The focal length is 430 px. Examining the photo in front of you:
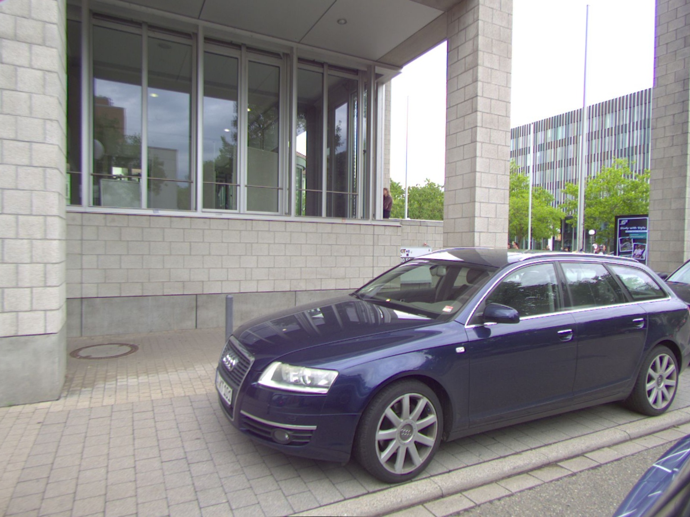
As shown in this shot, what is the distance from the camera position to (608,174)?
4309cm

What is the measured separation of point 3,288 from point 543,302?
4.63m

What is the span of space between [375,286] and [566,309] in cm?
191

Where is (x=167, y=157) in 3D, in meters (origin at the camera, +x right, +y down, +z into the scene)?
(-3.36, -1.83, 7.91)

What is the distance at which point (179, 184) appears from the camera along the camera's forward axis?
7880 millimetres

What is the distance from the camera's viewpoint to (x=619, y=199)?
4183cm

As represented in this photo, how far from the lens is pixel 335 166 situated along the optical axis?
38.1 ft

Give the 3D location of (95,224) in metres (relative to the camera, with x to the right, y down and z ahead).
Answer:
(-3.61, -0.47, 5.99)

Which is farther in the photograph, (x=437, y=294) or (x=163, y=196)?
(x=163, y=196)

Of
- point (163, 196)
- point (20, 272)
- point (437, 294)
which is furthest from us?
point (163, 196)

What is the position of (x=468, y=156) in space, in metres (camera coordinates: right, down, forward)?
(1.72, -1.37, 6.07)

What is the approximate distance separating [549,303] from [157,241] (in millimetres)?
5363

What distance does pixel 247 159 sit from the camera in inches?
330

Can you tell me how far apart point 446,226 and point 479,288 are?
10.8ft

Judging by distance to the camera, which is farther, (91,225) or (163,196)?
(163,196)

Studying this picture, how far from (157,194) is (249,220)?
2194 millimetres

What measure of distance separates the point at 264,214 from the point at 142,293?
7.47ft

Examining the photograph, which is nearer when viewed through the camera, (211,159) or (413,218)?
(211,159)

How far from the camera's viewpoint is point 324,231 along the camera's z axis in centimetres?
773

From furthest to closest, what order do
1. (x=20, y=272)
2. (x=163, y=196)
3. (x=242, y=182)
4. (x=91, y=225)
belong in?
(x=163, y=196) > (x=242, y=182) > (x=91, y=225) > (x=20, y=272)

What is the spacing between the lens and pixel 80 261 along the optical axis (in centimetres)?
591

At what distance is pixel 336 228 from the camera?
25.8 feet

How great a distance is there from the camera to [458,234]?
6255 mm
